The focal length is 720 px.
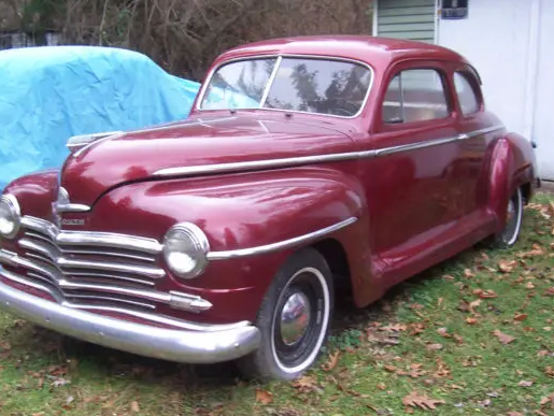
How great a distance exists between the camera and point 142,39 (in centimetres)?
1532

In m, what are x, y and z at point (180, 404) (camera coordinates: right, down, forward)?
(-0.51, 1.03, 3.76)

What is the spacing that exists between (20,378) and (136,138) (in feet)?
4.97

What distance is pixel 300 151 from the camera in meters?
4.24

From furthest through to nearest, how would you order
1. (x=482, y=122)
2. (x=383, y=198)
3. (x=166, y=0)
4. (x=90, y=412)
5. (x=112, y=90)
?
(x=166, y=0) > (x=112, y=90) > (x=482, y=122) > (x=383, y=198) > (x=90, y=412)

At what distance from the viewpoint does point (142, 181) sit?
146 inches

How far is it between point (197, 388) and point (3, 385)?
1.09 meters

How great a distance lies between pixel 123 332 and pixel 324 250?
54.1 inches

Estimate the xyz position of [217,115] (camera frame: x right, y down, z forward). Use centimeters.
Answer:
(-42, -66, 519)

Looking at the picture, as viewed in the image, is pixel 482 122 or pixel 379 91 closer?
pixel 379 91

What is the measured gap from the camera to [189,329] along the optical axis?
347 centimetres

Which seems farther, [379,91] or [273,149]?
[379,91]

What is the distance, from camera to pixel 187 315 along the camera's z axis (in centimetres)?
352

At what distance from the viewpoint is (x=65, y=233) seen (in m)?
3.77

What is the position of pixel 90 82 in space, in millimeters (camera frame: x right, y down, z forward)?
(-1959, -1325, 7613)

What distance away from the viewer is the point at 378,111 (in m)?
4.83

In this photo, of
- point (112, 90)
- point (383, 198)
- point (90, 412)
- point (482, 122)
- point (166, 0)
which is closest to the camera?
point (90, 412)

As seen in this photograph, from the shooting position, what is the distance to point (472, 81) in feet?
20.9

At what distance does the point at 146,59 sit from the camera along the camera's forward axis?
27.2 ft

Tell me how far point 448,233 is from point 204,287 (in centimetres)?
268

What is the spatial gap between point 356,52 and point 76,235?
243 centimetres

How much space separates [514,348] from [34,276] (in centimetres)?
297

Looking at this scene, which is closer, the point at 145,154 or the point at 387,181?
the point at 145,154
